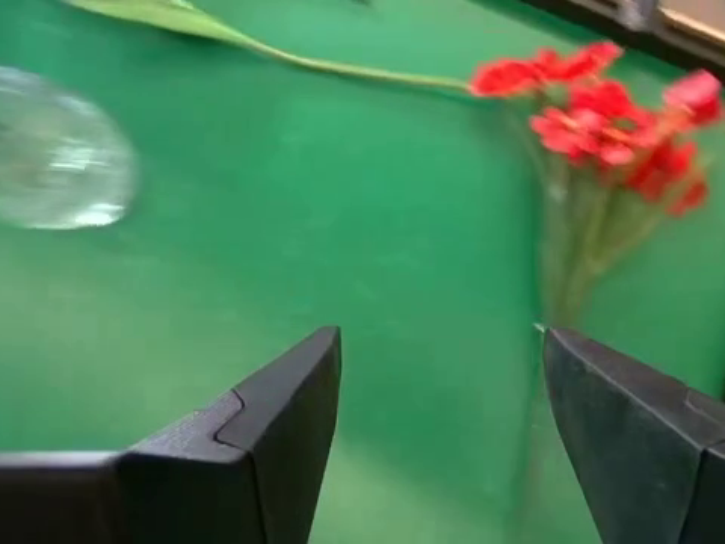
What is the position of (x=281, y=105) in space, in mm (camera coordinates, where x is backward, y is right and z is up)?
(-322, -51, 108)

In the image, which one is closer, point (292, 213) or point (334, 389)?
point (334, 389)

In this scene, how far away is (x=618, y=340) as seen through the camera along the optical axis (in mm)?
272

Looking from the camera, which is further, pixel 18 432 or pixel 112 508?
pixel 18 432

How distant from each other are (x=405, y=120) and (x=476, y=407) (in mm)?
182

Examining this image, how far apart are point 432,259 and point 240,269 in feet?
0.373

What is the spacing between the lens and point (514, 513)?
25.7 centimetres

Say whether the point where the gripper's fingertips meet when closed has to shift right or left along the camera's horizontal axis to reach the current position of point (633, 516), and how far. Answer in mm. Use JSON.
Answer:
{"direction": "right", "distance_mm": 20}

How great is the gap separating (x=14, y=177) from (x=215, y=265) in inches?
4.09

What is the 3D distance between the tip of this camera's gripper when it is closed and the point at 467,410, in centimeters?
17.8

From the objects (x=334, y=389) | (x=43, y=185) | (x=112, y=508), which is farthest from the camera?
(x=43, y=185)

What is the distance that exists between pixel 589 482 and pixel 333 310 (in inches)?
8.42

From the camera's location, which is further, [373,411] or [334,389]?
[373,411]

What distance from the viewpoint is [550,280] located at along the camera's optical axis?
0.282 metres

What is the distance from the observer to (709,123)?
0.980ft

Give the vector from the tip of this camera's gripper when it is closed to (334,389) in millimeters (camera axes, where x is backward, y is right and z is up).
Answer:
(9, -26, -6)

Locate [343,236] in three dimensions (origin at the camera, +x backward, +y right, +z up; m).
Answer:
(-0.298, -0.011, 0.021)

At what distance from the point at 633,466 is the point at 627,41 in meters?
0.336

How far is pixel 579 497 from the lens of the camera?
0.256 m

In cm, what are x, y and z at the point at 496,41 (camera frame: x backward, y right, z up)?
(-32.3, 9.1, 15.6)

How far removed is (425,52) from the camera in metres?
0.325

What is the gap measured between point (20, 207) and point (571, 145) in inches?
11.61

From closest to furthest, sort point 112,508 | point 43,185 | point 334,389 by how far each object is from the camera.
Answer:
point 112,508 → point 334,389 → point 43,185

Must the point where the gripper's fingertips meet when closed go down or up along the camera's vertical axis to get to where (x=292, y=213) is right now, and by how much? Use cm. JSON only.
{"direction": "up", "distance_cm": 5.3}

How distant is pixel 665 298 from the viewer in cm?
27.6

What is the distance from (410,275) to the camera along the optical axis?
29.0 centimetres

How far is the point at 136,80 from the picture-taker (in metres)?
0.333
